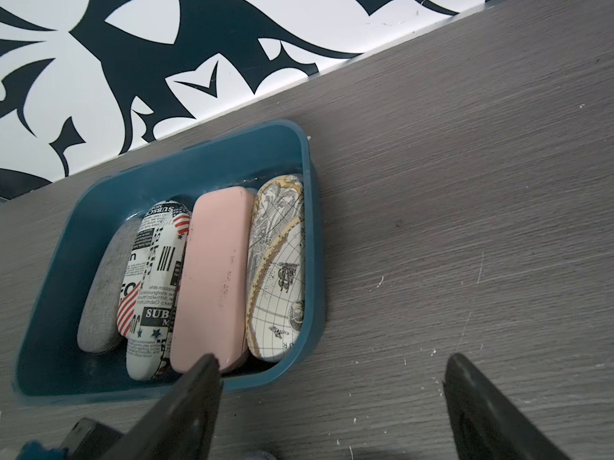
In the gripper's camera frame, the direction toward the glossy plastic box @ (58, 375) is down.
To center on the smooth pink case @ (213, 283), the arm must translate left.
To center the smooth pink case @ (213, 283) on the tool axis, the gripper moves 11.6 centimeters to the left and 9.9 centimeters down.
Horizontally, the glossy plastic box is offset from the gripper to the left.
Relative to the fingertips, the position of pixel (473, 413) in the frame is lower.
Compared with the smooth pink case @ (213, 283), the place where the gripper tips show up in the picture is lower.
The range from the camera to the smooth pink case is 27.4 centimeters.
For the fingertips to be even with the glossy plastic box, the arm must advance 14.5 centimeters.
